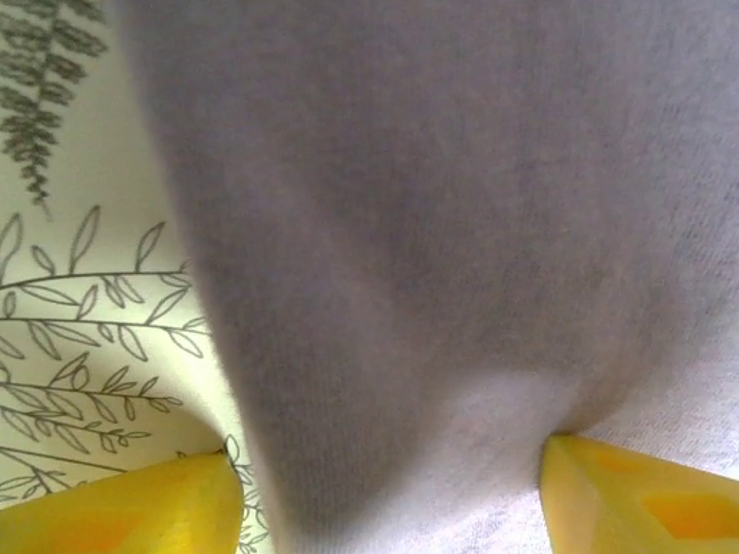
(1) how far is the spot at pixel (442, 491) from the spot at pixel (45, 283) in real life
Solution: 6.5 cm
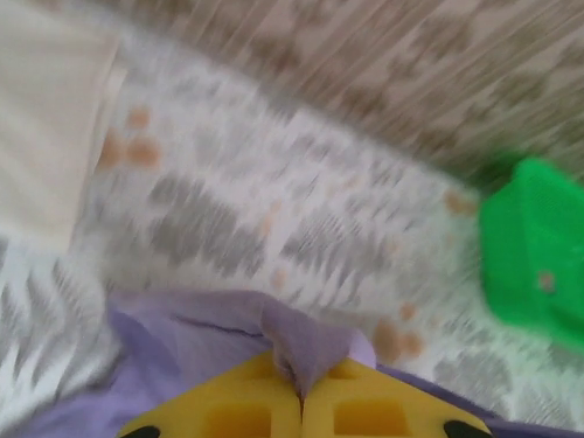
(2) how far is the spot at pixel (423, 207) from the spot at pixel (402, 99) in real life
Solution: 15.2 cm
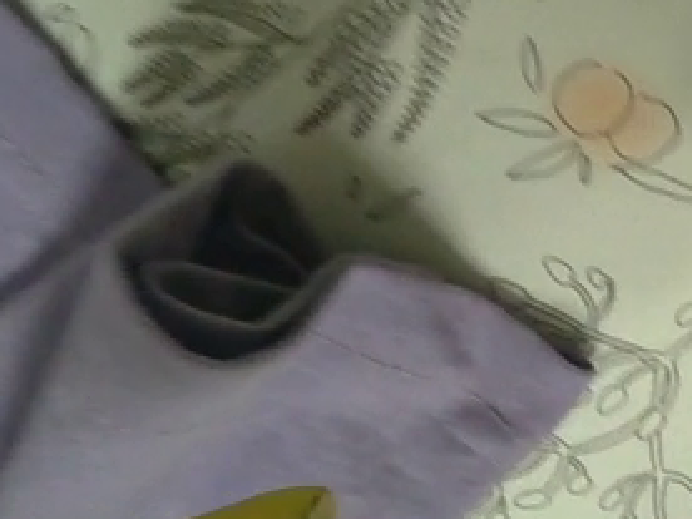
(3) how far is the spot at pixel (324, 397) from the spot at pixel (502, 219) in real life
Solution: 3.7 cm
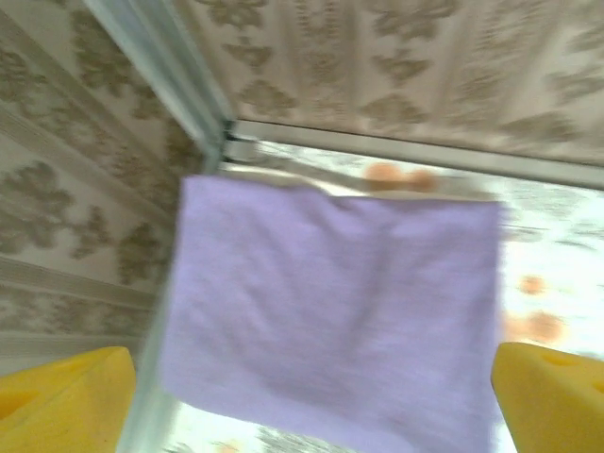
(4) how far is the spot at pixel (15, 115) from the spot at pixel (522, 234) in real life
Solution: 42.4 cm
